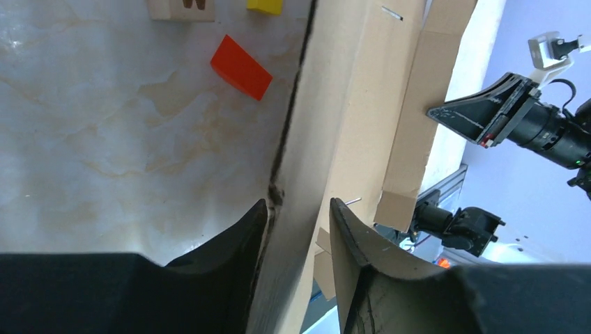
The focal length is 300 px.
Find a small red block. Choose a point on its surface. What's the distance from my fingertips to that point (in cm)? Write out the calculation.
Where the fingertips would meet: pixel (300, 206), depth: about 14.9 cm
Small red block: pixel (235, 65), depth: about 22.5 cm
Ahead = object depth - fingertip depth = 22.5 - 14.9 = 7.6 cm
Right of the fingertips: about -4.9 cm
Down from the fingertips: about -9.5 cm
Distance = sqrt(ahead^2 + right^2 + down^2) = sqrt(7.6^2 + (-4.9)^2 + (-9.5)^2) = 13.1 cm
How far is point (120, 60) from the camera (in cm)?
18.4
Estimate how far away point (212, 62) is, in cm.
21.2
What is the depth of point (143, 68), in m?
0.194
